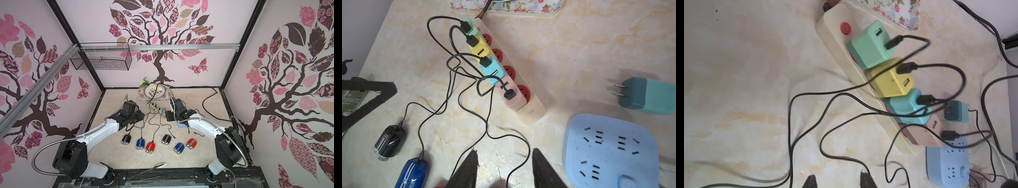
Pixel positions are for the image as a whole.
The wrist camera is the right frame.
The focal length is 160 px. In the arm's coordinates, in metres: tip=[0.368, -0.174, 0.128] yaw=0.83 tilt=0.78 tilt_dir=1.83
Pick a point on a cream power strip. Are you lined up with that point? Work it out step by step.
Cream power strip: pixel (834, 34)
Where the gripper would land if lowered vertically: (794, 155)
Error right in the image ~ 0.040 m
Error up in the image ~ 0.145 m
Image right, in the arm's axes = (cos(yaw), sin(yaw)) = (cos(0.83), sin(0.83)) = (0.675, 0.738)
Image up, in the arm's axes = (-sin(yaw), cos(yaw)) = (-0.738, 0.675)
Move = error right * image right + error up * image up = 0.040 * (0.675, 0.738) + 0.145 * (-0.738, 0.675) = (-0.080, 0.127) m
Target = tip + move = (0.368, -0.174) + (-0.080, 0.127) = (0.288, -0.047) m
Length of the move = sqrt((-0.080)**2 + 0.127**2) = 0.150 m
Lined up (within 0.02 m)? 0.150 >= 0.02, so no
